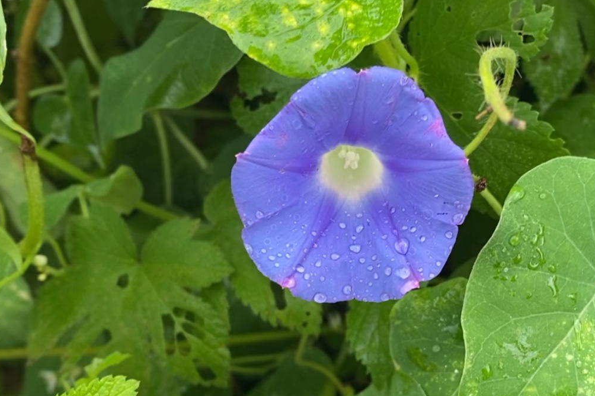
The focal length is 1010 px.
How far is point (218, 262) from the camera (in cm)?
33.3
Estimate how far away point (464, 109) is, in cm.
29.2
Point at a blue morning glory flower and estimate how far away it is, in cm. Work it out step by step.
Pixel: (352, 189)
Edges: (275, 279), (428, 99)
Span in the image = sqrt((428 - 275)^2 + (279 - 99)^2) = 236 px
Physical span ≈ 6.2 cm
Depth = focal length * physical span / span in the image = 1010 * 6.2 / 236 = 26.5 cm
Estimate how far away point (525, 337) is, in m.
0.258
